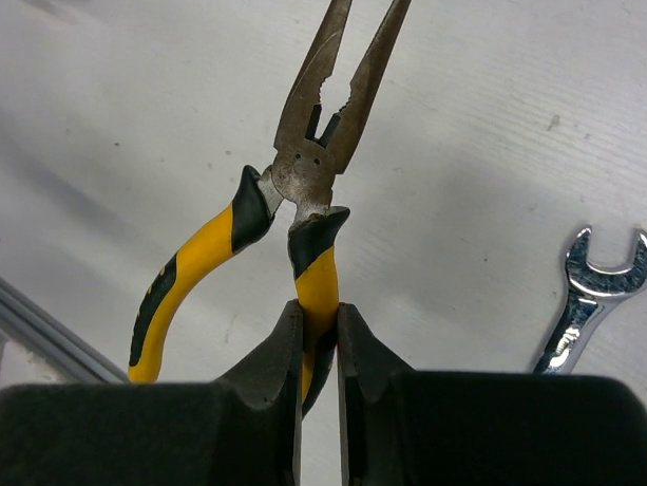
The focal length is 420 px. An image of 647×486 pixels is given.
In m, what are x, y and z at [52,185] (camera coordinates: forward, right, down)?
(0.304, -0.200, -0.042)

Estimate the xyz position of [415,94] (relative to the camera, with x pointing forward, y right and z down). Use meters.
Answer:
(0.200, 0.044, -0.071)

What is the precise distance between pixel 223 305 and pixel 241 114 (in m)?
0.117

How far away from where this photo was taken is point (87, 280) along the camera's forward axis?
1.008 feet

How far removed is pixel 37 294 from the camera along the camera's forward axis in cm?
33.2

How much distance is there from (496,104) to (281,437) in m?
0.175

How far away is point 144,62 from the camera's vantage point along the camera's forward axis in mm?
256

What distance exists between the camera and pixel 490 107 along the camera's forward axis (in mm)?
188

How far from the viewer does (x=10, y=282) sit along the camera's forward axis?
1.128 feet

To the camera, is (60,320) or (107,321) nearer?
(107,321)

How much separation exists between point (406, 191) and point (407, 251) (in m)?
0.031

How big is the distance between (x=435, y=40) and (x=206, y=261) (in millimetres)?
147

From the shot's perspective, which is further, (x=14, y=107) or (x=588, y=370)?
(x=14, y=107)

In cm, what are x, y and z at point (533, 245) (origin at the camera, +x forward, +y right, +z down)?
(19.1, 9.7, 0.1)

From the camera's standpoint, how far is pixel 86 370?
0.325 m

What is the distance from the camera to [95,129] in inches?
11.01

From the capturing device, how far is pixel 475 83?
189mm

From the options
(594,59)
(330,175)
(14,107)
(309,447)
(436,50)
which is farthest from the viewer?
(14,107)

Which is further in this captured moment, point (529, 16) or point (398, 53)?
point (398, 53)

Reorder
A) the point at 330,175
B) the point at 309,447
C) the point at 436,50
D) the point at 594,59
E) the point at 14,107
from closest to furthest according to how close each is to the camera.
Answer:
1. the point at 330,175
2. the point at 594,59
3. the point at 436,50
4. the point at 309,447
5. the point at 14,107

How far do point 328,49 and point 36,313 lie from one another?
347mm

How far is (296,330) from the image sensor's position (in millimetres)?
113

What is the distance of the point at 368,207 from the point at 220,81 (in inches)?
4.45
